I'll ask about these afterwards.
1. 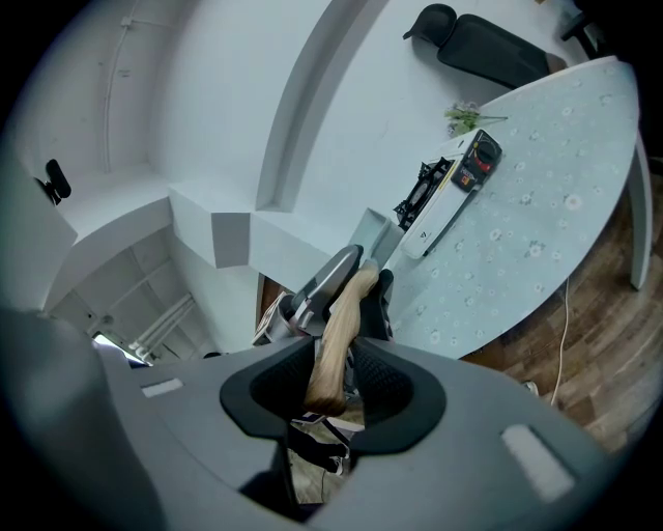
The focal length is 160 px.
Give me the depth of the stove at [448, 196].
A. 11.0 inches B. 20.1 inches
A
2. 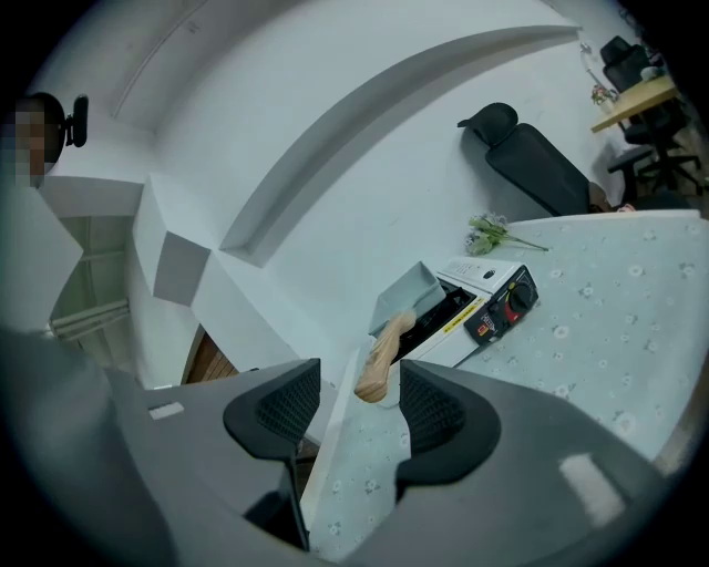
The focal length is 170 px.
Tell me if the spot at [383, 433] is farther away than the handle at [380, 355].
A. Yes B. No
A
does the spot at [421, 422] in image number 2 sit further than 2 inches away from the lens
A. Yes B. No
A
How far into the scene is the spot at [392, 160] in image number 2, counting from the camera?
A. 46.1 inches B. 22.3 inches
B
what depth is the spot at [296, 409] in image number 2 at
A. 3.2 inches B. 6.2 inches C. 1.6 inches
A
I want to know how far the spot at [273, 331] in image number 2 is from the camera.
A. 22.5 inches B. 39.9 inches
A
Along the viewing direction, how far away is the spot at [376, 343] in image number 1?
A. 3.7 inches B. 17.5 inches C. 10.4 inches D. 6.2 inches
A
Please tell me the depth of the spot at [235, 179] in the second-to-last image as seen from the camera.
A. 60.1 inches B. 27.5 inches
B
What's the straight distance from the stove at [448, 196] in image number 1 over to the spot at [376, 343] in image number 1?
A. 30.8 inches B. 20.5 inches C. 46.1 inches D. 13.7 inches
D
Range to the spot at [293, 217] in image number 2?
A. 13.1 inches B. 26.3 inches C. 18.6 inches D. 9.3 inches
B
